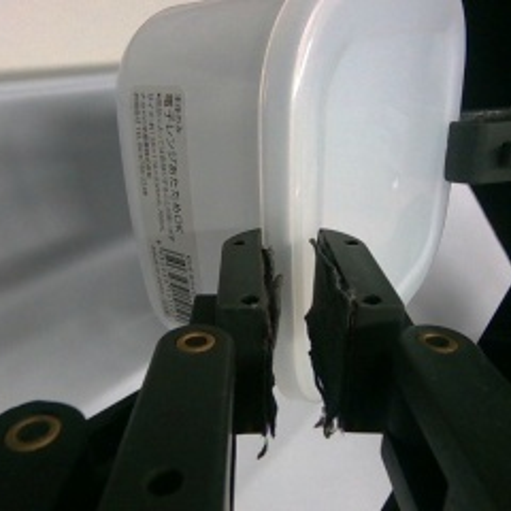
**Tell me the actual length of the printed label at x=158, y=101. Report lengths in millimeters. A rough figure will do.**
76 millimetres.

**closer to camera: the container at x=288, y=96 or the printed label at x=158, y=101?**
The container.

